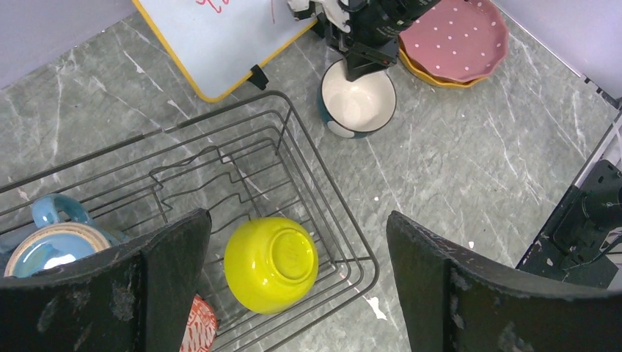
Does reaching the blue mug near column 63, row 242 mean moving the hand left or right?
left

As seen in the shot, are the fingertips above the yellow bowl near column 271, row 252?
yes

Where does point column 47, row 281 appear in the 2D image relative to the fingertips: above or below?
below

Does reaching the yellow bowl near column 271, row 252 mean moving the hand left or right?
left

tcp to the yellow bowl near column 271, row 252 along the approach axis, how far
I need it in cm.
6.6

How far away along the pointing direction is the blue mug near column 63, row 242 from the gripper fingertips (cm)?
4.5

